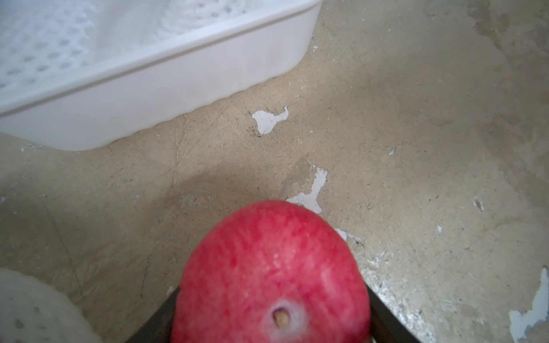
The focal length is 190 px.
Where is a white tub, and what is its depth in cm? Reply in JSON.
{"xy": [84, 107], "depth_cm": 10.2}
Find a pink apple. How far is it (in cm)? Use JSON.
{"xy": [273, 285], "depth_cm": 5.9}
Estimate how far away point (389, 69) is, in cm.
17.5
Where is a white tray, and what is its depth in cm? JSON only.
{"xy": [101, 74], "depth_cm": 9.0}
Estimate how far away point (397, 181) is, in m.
0.145
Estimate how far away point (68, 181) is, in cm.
13.7
